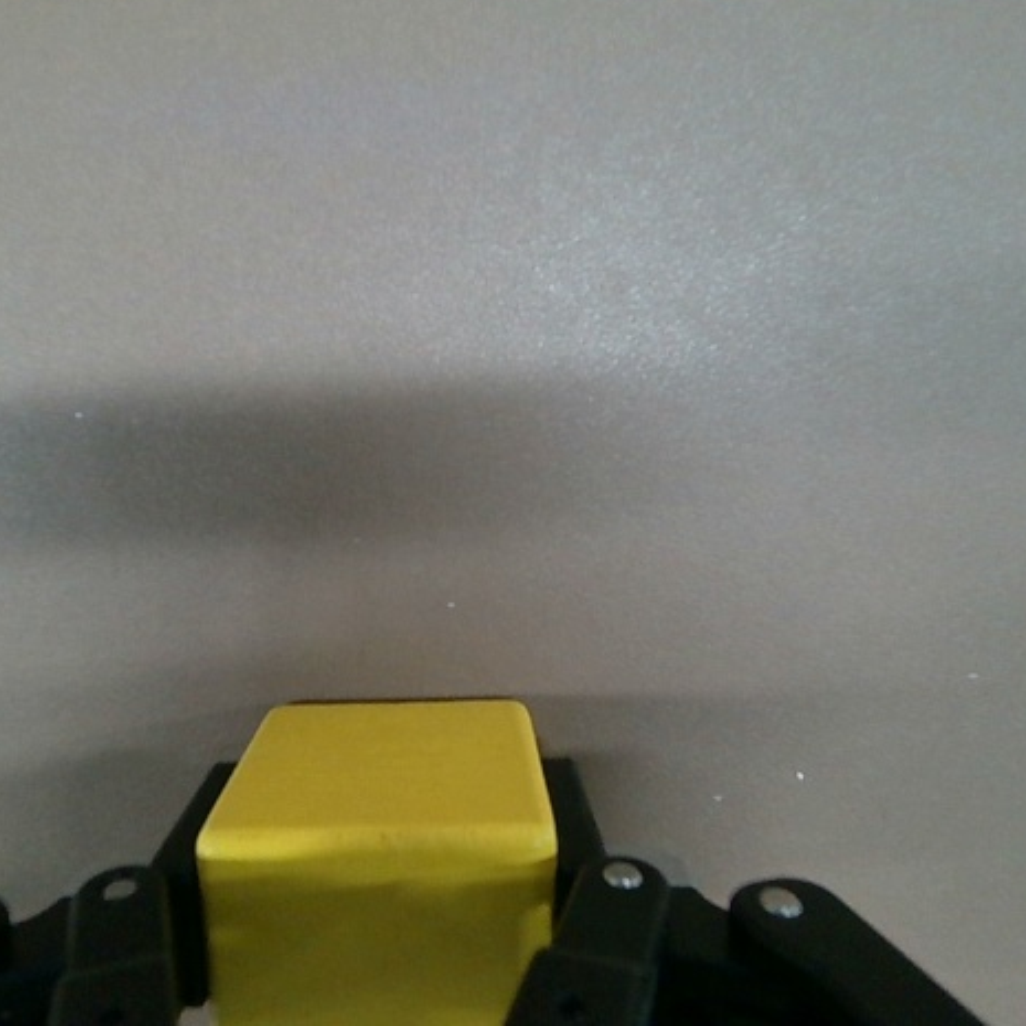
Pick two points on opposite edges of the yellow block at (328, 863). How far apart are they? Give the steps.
True size ≈ 4.8 cm
Opposite edges: (199, 863), (554, 863)
Apparent size = 554 - 199 = 355 px
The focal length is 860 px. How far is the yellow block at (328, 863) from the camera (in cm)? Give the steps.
Depth = focal length * true size / apparent size = 860 * 4.8 / 355 = 11.6 cm
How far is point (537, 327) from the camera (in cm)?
14.6
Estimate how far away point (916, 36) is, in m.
0.140
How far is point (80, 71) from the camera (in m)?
0.141
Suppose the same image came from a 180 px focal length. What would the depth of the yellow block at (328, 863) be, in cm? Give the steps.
Depth = focal length * true size / apparent size = 180 * 4.8 / 355 = 2.4 cm
